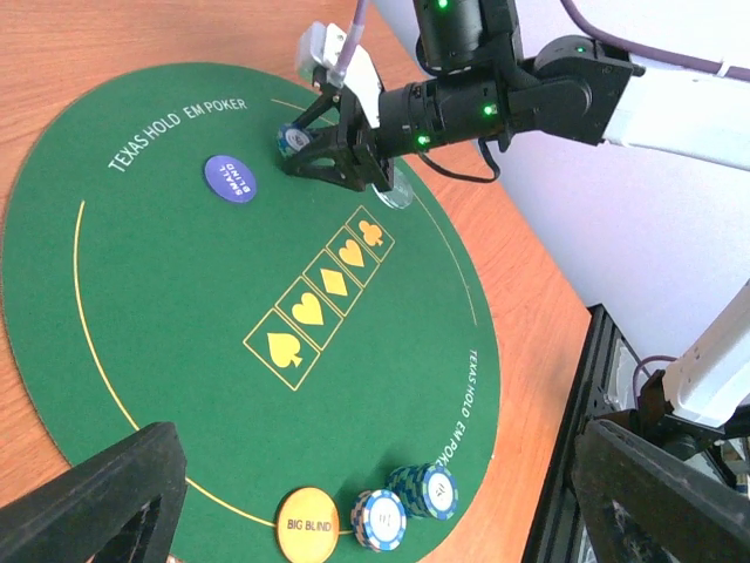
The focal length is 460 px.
1. Give the up/down error between the gripper's forward axis and the orange big-blind chip at 307,526, measured in the wrist camera view.
208 millimeters down
2. Which direction, left or right, aligns the end effector with the orange big-blind chip at 307,526?
Left
3. Tell me whether the jaws would still fall short of the orange big-blind chip at 307,526 once pushed 99 millimeters along their axis. Yes or no?
Yes
